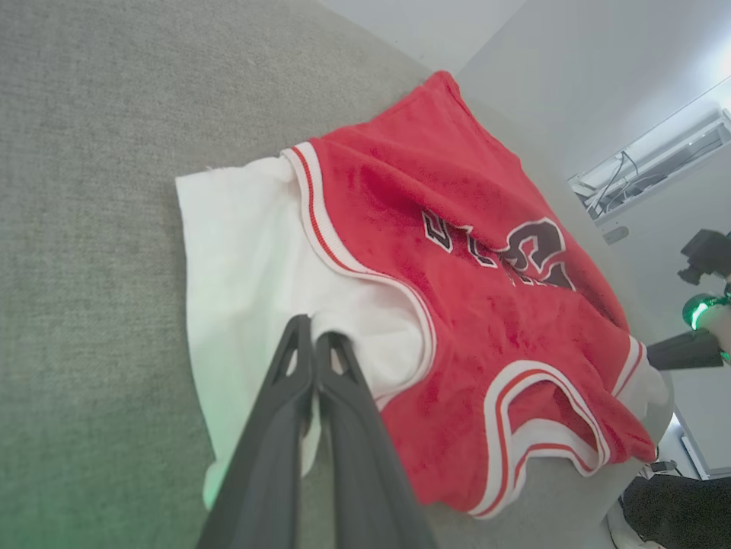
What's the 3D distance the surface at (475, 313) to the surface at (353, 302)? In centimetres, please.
9.6

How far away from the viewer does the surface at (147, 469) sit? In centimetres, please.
10.0

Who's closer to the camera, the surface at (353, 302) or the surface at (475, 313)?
surface at (353, 302)

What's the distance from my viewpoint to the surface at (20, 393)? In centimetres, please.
8.6

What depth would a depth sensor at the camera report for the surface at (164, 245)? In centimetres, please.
12.3

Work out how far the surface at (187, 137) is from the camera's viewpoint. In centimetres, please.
14.6

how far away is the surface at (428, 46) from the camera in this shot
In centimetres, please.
61.6

